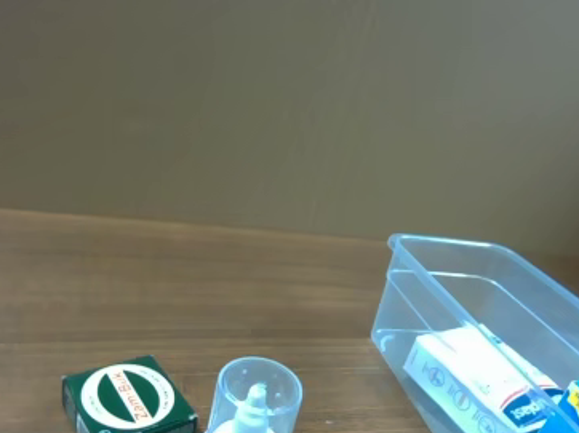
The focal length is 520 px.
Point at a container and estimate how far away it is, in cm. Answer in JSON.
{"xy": [463, 283], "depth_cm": 48.7}
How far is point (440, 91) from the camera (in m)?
0.611
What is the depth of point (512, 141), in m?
0.673
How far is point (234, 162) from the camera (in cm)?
59.8
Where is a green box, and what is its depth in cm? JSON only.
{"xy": [133, 417], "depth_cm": 30.8}
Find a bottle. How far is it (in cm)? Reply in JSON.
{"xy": [256, 401], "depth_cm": 17.6}
